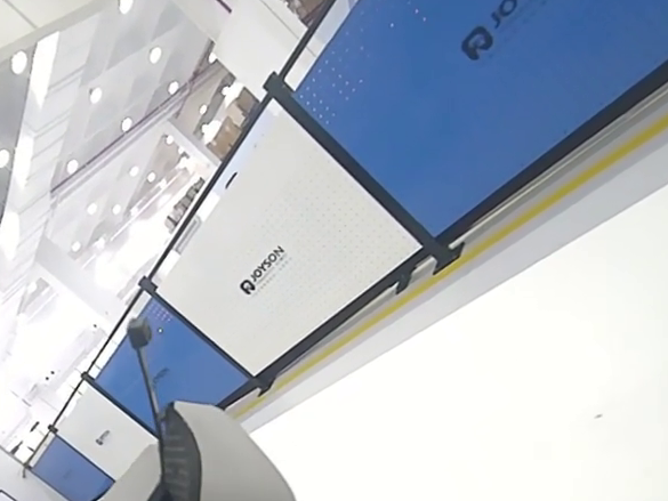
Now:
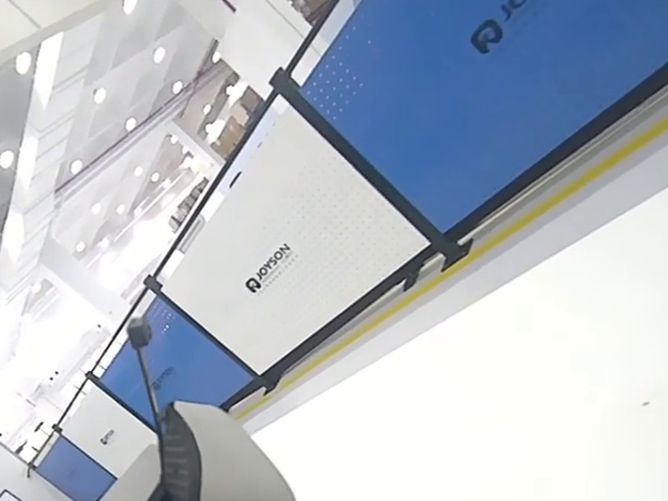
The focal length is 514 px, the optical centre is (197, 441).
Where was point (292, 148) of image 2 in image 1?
[286, 151]
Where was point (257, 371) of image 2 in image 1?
[251, 372]
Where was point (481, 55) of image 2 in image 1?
[471, 61]
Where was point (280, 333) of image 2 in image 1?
[274, 335]
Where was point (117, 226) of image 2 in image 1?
[112, 226]
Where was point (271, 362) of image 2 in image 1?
[265, 363]
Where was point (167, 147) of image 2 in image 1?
[163, 148]
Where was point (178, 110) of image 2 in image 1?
[174, 110]
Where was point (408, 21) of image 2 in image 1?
[400, 26]
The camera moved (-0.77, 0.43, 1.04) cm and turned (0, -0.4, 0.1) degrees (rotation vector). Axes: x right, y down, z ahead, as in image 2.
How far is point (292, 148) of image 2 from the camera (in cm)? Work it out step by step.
Same point in image 1: (286, 151)
Lens distortion: small
Corrected for the turn = (286, 151) rotated by (0, 0.4, -0.1) degrees = (289, 150)
Disparity in x = 289 - 292 = -3 px, too small to triangulate
Estimated depth: about 206.5 cm
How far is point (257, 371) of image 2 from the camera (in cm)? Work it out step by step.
Same point in image 1: (251, 372)
Lens distortion: small
Corrected for the turn = (251, 372) rotated by (0, 0.4, -0.1) degrees = (255, 372)
Disparity in x = 255 - 257 = -2 px, too small to triangulate
Estimated depth: about 298.2 cm
